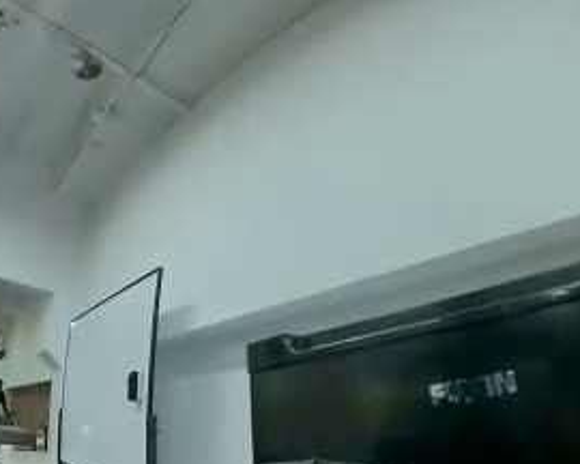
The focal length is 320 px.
Between point (140, 151) and point (125, 303), the one that comes first in depth is point (125, 303).
Point (112, 233) and point (140, 151) sit about 0.7 meters from each other.
In terms of distance to the camera, between point (198, 54) and point (465, 437) the larger belongs to point (198, 54).
From where the picture was taken, point (112, 233) is about 2.3 meters away.
Point (469, 203) is at a depth of 0.7 meters.
The distance between the lens and point (74, 282) is 2.7 meters.
